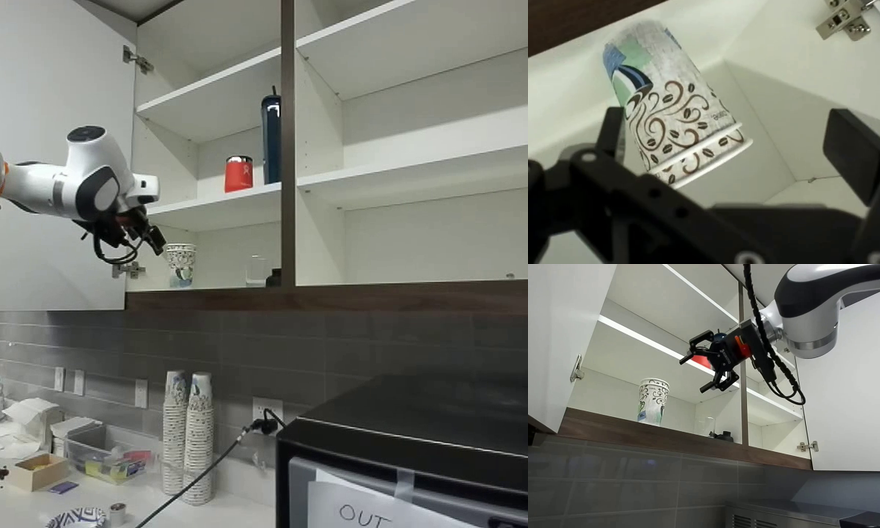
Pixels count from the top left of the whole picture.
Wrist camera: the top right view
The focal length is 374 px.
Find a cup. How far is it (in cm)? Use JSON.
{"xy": [705, 155], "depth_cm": 26.0}
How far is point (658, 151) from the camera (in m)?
0.269
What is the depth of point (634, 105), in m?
0.283
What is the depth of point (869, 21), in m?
0.349
